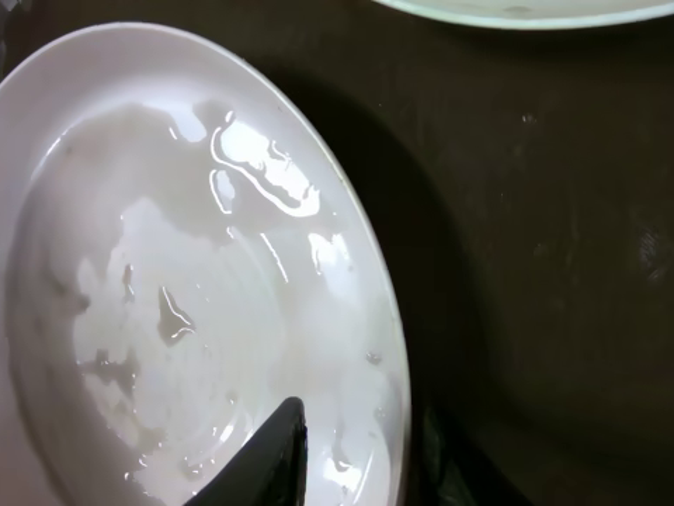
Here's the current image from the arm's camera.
fingertip approach distance the wet plate @ [157, 283]:
5.0cm
the wet plate @ [157, 283] L/R of the gripper:
Left
up-down alignment to the wet plate @ [157, 283], tool frame:
Up 0.5cm
